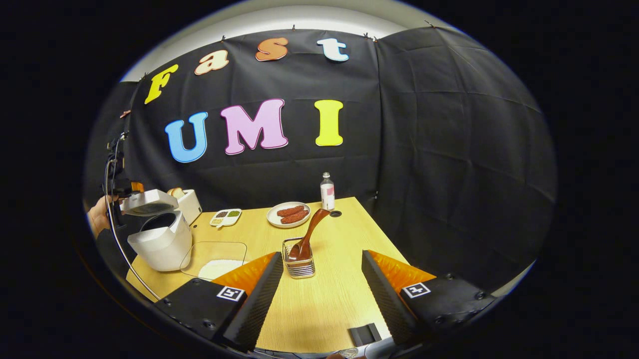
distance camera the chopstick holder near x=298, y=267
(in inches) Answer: 13.5 in.
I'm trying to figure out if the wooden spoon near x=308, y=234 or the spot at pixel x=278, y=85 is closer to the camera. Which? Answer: The wooden spoon near x=308, y=234 is closest.
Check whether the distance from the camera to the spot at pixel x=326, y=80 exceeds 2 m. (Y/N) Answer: N
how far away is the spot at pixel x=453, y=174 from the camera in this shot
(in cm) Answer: Roughly 54.2 cm.
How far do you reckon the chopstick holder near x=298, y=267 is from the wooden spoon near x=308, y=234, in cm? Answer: Around 10.4 cm.
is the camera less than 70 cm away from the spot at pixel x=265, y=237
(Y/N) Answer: Y
